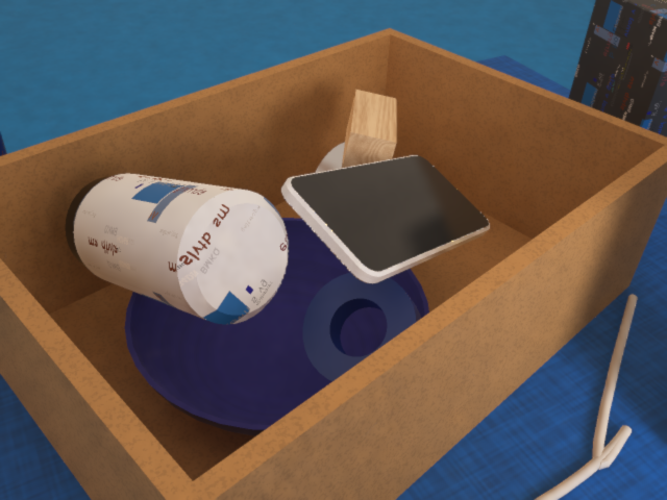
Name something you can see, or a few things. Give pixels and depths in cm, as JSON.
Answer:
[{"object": "jar", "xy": [181, 243], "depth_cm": 30.6}, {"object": "block", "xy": [370, 129], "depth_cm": 43.3}]

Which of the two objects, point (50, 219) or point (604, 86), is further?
point (604, 86)

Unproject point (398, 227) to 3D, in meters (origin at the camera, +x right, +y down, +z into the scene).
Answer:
(0.035, -0.012, 0.363)

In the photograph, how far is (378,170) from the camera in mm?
399

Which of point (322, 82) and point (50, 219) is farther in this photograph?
point (322, 82)

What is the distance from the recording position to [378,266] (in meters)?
0.325

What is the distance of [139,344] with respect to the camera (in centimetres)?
38.8

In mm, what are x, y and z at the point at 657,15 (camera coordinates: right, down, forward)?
(222, -161, 459)

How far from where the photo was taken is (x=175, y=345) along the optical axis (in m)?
0.416

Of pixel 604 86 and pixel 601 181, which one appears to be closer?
pixel 601 181

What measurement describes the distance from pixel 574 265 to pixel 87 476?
28.3 cm

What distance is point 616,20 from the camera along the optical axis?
494 mm

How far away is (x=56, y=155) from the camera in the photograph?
400 millimetres

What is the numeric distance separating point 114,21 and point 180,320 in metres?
2.502

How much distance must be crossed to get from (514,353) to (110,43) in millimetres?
2406

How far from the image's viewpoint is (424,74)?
21.67 inches

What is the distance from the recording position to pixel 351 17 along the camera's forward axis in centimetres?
275.8

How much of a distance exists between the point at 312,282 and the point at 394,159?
10.8 cm
